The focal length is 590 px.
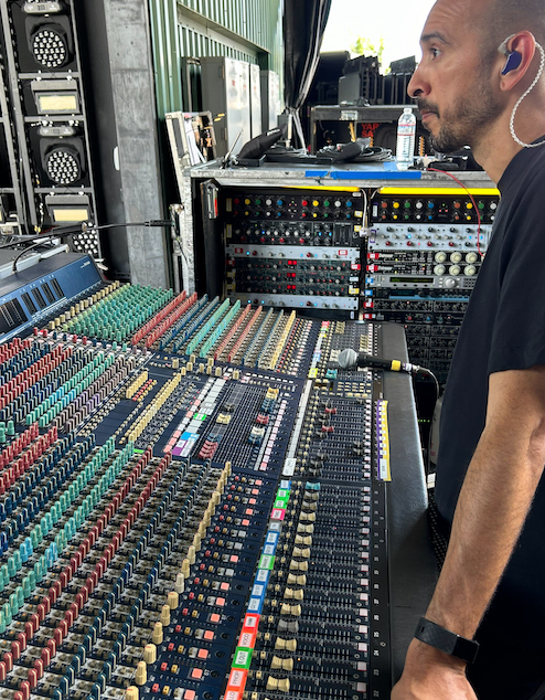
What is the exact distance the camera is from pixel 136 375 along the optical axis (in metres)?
1.78

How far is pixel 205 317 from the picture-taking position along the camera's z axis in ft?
7.58

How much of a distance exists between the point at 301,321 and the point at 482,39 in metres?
1.45

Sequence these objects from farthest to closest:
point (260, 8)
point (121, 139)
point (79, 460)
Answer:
point (260, 8), point (121, 139), point (79, 460)

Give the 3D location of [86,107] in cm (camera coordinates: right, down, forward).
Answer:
(-126, -164, 408)

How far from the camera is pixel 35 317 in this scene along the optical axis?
78.2 inches

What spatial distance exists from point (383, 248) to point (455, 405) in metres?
1.79

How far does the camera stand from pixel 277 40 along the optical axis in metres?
9.38

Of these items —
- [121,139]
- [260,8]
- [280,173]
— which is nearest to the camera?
[280,173]

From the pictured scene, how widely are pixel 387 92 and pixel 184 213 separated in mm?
3432

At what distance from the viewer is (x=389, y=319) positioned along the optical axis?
3005 mm

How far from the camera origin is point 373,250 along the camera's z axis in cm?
288

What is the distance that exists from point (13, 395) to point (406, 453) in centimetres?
103

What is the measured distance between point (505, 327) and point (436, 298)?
2.13 meters

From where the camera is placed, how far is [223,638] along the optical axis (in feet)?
3.26

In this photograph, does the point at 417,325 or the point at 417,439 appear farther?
the point at 417,325

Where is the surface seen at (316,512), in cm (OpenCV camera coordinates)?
(10, 36, 131)

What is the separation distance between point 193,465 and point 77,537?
34 cm

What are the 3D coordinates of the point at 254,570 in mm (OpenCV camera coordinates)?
(-35, 424, 1138)

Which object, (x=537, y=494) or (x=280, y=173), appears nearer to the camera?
(x=537, y=494)

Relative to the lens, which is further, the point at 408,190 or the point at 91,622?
the point at 408,190

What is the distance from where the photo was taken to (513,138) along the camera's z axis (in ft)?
3.58

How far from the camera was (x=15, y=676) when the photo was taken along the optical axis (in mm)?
905
